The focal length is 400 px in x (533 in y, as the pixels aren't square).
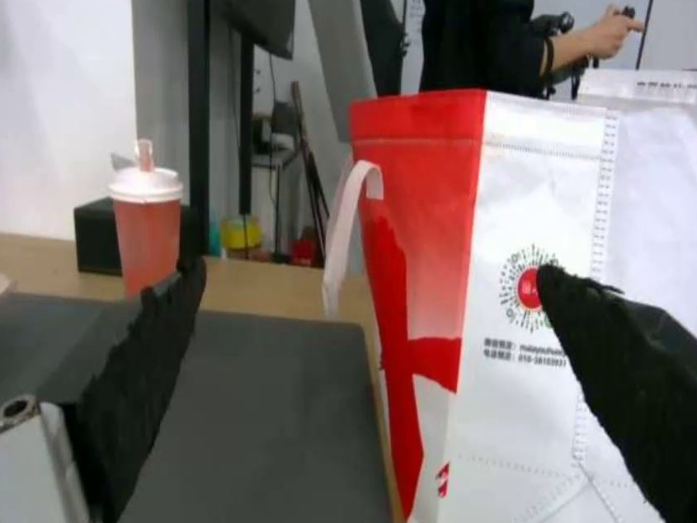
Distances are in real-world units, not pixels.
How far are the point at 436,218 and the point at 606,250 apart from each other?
0.383 ft

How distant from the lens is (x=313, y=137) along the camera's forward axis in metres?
3.073

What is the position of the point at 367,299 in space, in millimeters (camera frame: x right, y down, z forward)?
(38, 58, 802)

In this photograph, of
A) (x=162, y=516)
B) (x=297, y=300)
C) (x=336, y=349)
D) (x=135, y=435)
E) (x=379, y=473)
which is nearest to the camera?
(x=135, y=435)

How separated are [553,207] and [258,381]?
1.293ft

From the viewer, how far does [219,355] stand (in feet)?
1.888

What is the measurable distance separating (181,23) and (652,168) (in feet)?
3.517

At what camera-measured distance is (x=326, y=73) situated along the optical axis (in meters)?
2.094

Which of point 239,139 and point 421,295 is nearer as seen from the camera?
point 421,295

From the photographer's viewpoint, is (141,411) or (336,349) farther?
(336,349)

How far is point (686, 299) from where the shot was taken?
0.906 ft

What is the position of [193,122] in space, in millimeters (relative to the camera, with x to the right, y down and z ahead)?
(-384, -258, 992)

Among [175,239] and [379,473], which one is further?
[175,239]

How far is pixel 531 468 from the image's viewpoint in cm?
29.6

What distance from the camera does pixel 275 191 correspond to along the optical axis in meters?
2.048

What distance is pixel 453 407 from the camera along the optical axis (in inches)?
11.73

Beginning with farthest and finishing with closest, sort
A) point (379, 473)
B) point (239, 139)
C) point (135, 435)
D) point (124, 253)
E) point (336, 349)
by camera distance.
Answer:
point (239, 139) → point (336, 349) → point (124, 253) → point (379, 473) → point (135, 435)

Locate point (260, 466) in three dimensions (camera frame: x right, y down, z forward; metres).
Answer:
(-0.092, 0.161, 0.414)

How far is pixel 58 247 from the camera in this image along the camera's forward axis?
0.858 m

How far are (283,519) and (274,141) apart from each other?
2.220 metres

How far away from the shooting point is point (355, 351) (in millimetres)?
632

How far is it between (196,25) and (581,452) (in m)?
0.984

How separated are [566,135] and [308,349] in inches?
17.02
